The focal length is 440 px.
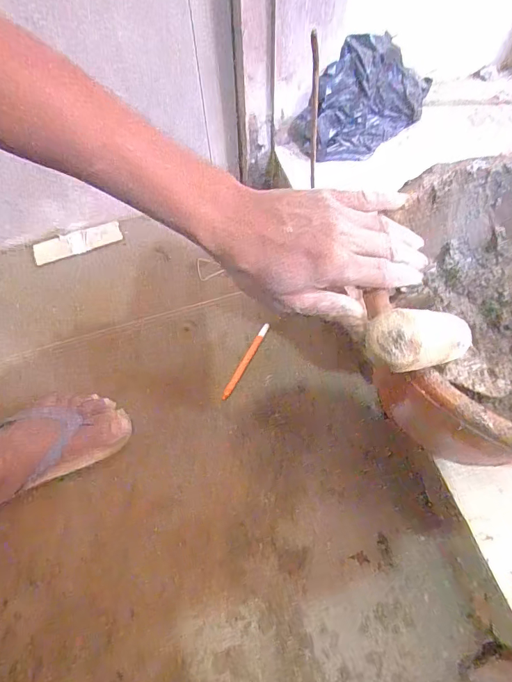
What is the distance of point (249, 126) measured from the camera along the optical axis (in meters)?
0.667

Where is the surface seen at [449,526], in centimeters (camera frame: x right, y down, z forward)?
(21.5, 20.7, 48.7)

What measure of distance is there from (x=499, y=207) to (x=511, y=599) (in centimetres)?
36.3

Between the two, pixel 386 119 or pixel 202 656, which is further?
pixel 386 119

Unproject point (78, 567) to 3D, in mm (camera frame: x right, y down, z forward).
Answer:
(-205, 262, 505)

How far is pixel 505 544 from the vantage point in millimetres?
416

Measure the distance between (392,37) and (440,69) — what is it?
0.141 meters

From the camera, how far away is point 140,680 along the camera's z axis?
45.5cm

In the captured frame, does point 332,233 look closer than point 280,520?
Yes

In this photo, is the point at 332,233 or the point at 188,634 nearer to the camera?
the point at 332,233

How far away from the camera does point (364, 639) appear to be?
1.519 feet

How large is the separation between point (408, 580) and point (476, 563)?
0.245 ft

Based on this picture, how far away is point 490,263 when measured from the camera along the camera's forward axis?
0.450 metres

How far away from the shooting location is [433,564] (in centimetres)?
47.8

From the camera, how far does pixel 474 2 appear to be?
0.655 meters

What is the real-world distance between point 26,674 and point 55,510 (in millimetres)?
159

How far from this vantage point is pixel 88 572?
504 mm

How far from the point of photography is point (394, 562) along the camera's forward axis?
19.18 inches

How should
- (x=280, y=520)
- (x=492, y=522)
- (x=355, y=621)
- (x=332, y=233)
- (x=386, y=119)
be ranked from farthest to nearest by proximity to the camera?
(x=386, y=119) > (x=280, y=520) > (x=355, y=621) > (x=492, y=522) > (x=332, y=233)

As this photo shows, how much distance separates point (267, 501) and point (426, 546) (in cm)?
18.8

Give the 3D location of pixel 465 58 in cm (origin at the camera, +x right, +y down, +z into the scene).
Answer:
(34.3, -46.2, 71.4)

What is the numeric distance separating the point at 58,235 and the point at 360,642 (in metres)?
0.723

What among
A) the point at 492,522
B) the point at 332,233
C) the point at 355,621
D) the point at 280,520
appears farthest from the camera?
the point at 280,520
